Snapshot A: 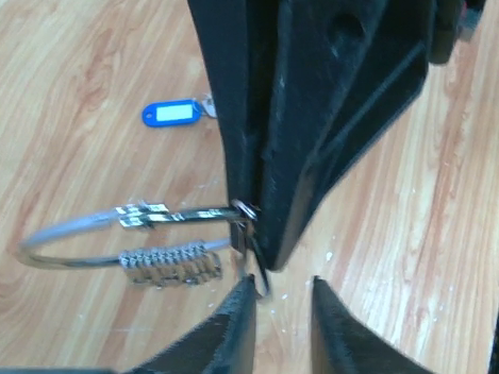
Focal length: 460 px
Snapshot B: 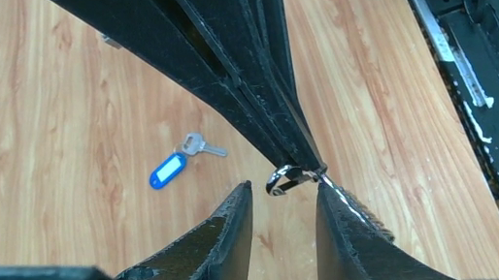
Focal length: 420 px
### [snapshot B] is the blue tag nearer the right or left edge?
Left

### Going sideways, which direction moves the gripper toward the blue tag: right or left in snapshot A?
Left

